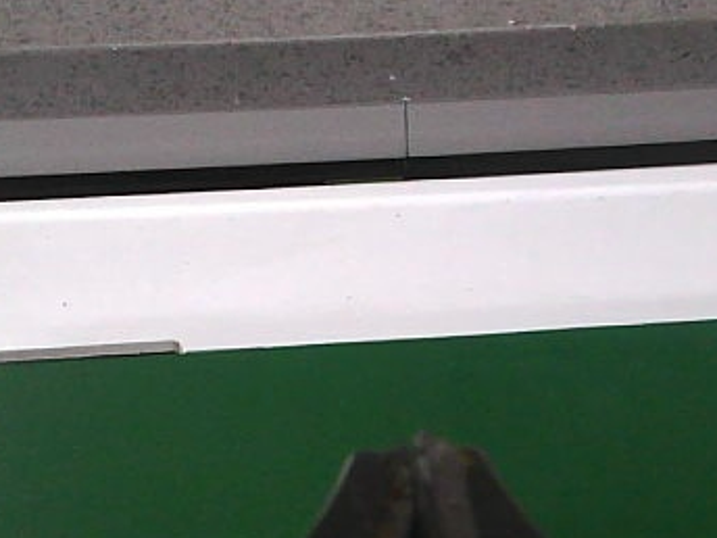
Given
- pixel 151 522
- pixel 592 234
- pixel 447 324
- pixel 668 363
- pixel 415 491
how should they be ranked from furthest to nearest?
pixel 592 234 → pixel 447 324 → pixel 668 363 → pixel 151 522 → pixel 415 491

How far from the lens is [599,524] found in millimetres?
334

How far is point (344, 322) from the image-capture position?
48.9 centimetres

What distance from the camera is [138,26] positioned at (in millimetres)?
499

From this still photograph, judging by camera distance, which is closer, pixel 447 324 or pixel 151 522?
pixel 151 522

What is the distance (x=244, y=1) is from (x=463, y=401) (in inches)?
9.73

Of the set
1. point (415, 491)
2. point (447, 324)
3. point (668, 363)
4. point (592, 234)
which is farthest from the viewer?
point (592, 234)

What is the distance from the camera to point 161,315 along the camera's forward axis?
498 millimetres

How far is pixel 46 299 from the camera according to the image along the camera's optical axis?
0.510m

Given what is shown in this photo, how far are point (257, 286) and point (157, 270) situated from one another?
0.053 meters

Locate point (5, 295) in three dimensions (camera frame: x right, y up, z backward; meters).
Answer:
(-0.173, -0.013, -0.514)

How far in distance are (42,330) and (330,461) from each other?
200 millimetres

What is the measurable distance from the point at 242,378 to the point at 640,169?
0.275m

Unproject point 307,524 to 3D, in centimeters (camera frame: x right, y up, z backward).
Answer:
(-1.7, -8.5, -34.2)

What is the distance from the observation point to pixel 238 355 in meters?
0.392

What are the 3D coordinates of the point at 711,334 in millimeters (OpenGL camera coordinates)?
(135, -25, -384)

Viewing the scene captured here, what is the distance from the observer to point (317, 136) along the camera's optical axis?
0.544 meters

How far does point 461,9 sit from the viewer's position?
496 mm

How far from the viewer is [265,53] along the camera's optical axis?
0.490m

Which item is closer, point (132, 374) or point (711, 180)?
point (132, 374)

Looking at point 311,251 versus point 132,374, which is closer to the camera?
point 132,374

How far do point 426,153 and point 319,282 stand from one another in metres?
0.102

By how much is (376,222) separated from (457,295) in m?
0.066
